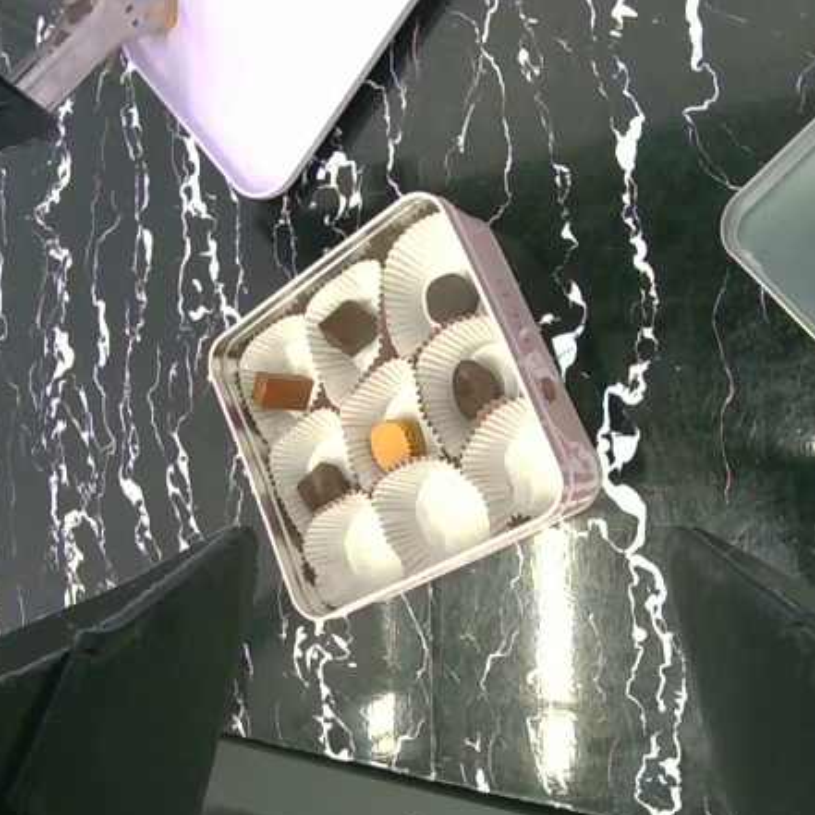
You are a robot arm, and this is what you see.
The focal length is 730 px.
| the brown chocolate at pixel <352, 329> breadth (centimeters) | 2.9 |
